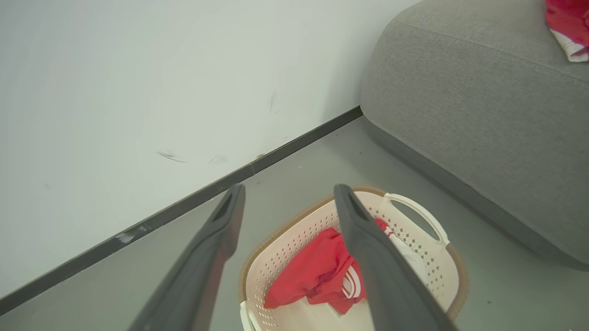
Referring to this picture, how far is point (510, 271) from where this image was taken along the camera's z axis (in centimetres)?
41.3

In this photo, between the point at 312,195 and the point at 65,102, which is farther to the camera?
the point at 312,195

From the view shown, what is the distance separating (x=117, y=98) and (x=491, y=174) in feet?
2.095

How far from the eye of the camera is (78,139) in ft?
1.201

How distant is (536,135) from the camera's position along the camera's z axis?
29.7cm

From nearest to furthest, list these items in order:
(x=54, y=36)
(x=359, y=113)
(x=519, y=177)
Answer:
(x=54, y=36) < (x=519, y=177) < (x=359, y=113)

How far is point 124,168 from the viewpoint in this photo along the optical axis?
0.441 metres

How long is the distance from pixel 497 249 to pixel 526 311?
11.2 cm

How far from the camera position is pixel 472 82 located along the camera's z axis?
343 millimetres

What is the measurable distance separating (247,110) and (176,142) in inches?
6.61

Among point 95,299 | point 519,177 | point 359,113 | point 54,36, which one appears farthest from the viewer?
point 359,113

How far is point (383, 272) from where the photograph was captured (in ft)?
0.219

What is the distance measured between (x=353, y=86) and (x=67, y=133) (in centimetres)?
64.9

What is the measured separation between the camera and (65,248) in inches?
18.64

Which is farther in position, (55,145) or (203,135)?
(203,135)

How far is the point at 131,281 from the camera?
0.472 m

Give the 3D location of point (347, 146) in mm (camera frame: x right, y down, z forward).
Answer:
(162, -37, 679)

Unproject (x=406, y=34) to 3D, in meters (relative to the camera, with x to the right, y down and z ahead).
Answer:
(0.212, -0.235, 0.418)

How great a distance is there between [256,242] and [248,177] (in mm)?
193

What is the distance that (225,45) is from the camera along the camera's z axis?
40.4 centimetres

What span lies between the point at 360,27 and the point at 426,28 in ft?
0.619

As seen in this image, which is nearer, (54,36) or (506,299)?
(54,36)

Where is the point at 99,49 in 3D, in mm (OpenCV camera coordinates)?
(-280, -157, 313)
